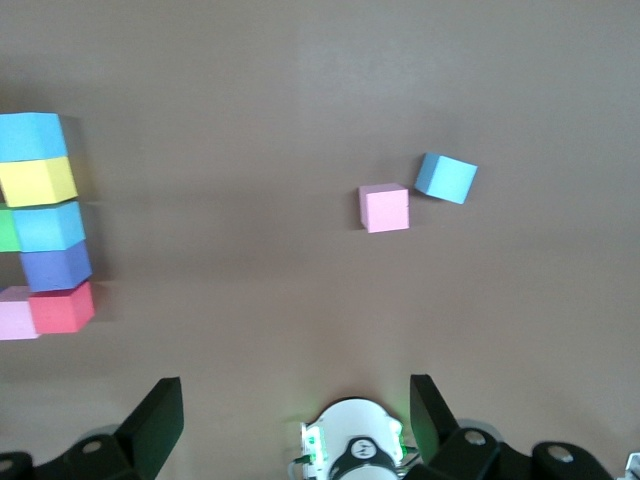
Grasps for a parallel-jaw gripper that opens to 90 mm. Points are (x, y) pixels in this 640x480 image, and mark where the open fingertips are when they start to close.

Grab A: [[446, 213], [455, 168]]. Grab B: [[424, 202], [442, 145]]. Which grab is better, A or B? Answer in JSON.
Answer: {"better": "B", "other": "finger_hits_object"}

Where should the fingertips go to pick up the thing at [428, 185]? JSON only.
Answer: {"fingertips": [[435, 205], [453, 148]]}

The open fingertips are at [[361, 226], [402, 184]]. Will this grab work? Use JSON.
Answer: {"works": true}

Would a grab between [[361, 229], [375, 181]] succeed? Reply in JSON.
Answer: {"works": true}

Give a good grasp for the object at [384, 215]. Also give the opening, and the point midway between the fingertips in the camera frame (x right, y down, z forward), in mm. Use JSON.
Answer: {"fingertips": [[356, 219], [409, 196]], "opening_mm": 89, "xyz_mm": [94, -53, 602]}

